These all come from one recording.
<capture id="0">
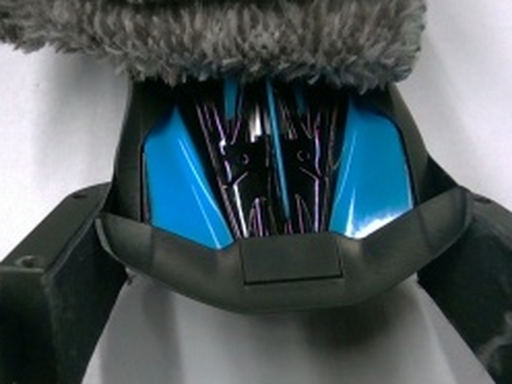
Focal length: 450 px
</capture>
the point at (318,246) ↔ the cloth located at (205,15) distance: 5 cm
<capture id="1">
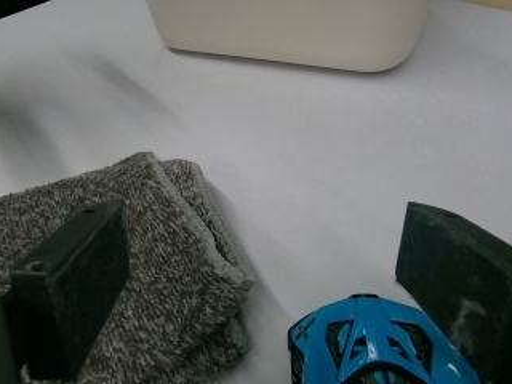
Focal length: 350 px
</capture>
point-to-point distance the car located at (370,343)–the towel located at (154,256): 11 cm
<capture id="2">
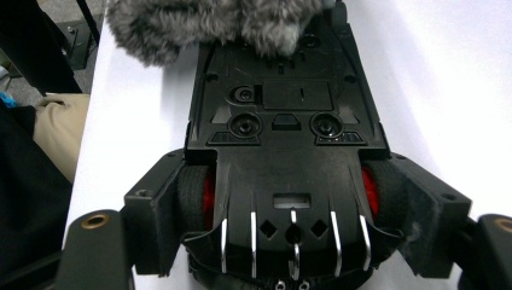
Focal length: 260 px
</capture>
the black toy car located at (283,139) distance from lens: 8 cm
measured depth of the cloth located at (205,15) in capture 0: 8 cm
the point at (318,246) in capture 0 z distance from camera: 7 cm
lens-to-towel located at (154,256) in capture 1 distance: 17 cm
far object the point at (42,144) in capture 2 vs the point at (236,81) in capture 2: The point at (42,144) in capture 2
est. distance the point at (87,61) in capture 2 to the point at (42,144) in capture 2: 105 cm
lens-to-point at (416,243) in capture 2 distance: 7 cm
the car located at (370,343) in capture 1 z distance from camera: 13 cm
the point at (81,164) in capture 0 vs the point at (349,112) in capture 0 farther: The point at (81,164) in capture 0
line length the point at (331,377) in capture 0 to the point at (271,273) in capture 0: 4 cm
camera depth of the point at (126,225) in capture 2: 6 cm
